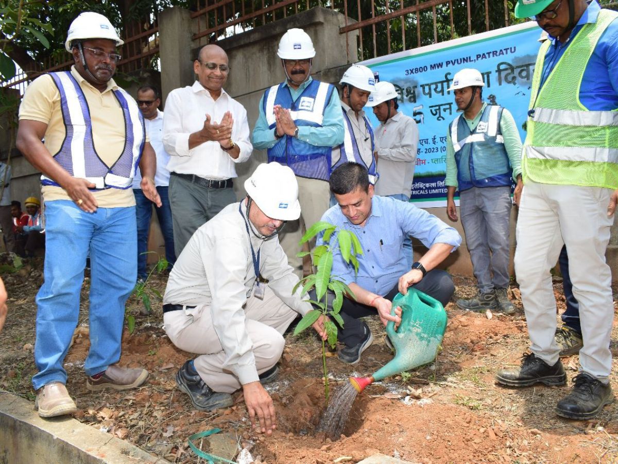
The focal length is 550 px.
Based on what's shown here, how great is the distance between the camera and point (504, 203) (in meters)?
4.62

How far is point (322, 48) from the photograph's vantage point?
5.96m

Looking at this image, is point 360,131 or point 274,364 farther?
point 360,131

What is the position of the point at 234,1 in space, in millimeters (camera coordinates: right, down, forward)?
(-991, -3061, 7262)

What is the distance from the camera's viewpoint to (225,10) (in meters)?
6.90

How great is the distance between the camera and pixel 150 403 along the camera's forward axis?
3.19 m

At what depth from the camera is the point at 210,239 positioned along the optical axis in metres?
2.92

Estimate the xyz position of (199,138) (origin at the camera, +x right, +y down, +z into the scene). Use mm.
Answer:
(-829, -704, 4133)

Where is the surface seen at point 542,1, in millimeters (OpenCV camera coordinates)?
(1116, -1102, 2607)

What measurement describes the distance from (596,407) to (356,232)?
66.9 inches

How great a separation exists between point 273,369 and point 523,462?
5.15 ft

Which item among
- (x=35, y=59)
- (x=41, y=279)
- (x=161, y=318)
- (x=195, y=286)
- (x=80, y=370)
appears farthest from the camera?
(x=35, y=59)

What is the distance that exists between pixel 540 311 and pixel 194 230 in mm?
2596

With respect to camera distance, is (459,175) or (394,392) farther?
(459,175)

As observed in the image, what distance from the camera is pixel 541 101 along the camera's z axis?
286cm

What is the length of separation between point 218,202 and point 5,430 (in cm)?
217

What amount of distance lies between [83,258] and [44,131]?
71 centimetres

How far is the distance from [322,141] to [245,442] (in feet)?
7.98

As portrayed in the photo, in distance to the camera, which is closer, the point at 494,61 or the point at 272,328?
the point at 272,328

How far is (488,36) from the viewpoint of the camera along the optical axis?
17.1ft

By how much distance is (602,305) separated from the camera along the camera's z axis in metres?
2.70

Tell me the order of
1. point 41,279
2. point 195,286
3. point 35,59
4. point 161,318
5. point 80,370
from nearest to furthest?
point 195,286, point 80,370, point 161,318, point 41,279, point 35,59

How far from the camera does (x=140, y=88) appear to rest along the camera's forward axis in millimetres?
5781
